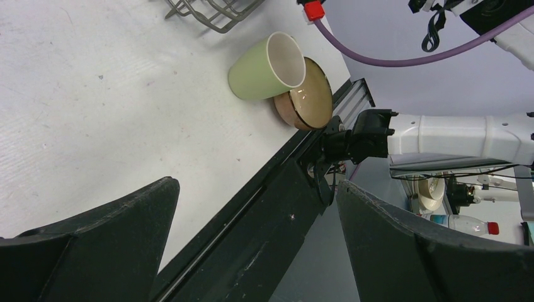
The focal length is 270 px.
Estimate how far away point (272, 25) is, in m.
0.532
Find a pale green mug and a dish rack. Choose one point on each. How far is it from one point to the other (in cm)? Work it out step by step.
Pale green mug: at (267, 72), depth ~ 36.3 cm
Dish rack: at (227, 14), depth ~ 33.4 cm
Difference across the image ~ 8.1 cm
Depth difference = 36.3 - 33.4 = 2.9 cm
Distance = sqrt(difference across the image**2 + depth difference**2) = sqrt(8.1**2 + 2.9**2) = 8.6 cm
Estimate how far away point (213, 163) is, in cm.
39.5
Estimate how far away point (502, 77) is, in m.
0.607
